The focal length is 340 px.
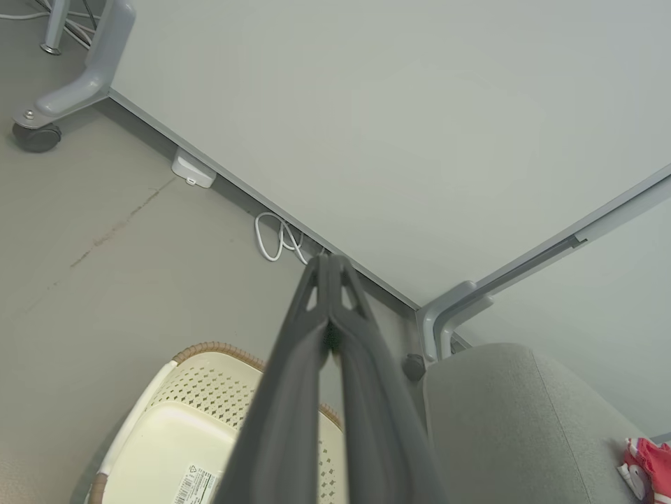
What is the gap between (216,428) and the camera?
19.25 inches

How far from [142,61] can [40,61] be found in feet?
0.868

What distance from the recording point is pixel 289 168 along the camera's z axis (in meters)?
0.724

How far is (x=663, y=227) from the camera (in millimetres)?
706

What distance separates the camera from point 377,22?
1.770 ft

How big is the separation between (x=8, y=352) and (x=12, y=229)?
0.183 m

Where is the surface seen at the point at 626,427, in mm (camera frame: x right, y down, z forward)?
(533, 321, 600)

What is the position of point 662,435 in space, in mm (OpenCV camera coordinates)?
(1186, 667, 1170)

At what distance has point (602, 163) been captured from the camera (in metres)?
0.647

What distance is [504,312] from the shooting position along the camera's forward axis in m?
0.937

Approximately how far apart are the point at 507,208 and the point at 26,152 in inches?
36.01

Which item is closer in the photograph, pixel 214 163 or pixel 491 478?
pixel 491 478

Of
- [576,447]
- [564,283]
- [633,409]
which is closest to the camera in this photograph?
[576,447]

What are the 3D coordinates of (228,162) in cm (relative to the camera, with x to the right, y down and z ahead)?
(-23.0, -19.4, 73.0)

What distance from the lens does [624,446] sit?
52.3 centimetres

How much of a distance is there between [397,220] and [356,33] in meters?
0.389

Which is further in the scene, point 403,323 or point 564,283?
point 403,323

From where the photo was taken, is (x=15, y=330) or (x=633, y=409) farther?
(x=633, y=409)

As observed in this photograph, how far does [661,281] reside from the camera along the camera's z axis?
2.584ft

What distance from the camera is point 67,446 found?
1.263 feet

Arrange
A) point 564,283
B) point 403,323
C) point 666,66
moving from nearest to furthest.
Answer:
point 666,66 → point 564,283 → point 403,323

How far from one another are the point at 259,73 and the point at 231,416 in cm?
57.2

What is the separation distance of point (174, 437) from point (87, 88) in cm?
62.1
